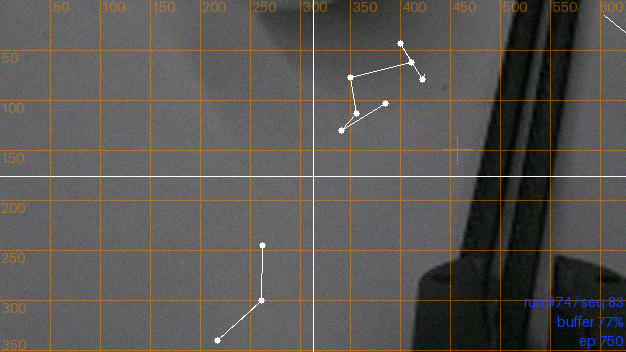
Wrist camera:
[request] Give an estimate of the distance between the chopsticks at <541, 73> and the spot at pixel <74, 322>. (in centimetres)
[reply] approximately 9.2 cm
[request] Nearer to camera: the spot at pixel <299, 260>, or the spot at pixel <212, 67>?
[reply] the spot at pixel <299, 260>
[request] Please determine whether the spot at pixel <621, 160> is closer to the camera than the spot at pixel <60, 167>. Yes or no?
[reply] yes
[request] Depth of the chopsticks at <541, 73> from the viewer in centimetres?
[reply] approximately 13.2 cm
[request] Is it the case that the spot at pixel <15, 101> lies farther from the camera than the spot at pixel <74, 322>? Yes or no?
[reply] yes
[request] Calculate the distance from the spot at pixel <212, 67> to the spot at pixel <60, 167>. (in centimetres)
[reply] approximately 3.4 cm
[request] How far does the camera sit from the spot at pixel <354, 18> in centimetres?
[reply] approximately 14.8 cm
